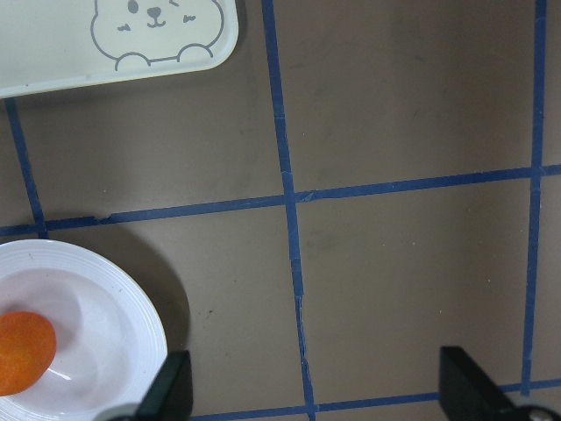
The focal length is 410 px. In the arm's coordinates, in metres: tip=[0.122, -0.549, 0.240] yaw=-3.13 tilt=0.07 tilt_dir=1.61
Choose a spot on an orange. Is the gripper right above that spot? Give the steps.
Orange: at (28, 338)
Spot straight below the gripper: (294, 225)
Gap right in the image ≈ -0.249 m
Gap up in the image ≈ -0.091 m
Image right, in the arm's axes = (cos(yaw), sin(yaw)) = (cos(-3.13), sin(-3.13)) = (-1.000, -0.012)
Image up, in the arm's axes = (-sin(yaw), cos(yaw)) = (0.012, -1.000)
Move = gap right · image right + gap up · image up = -0.249 · (-1.000, -0.012) + (-0.091) · (0.012, -1.000) = (0.248, 0.094) m
Goal = tip + move = (0.122, -0.549) + (0.248, 0.094) = (0.370, -0.455) m
Distance to move = √(0.248² + 0.094²) = 0.265 m
Lined up (within 0.02 m)? 0.265 ≥ 0.02, so no
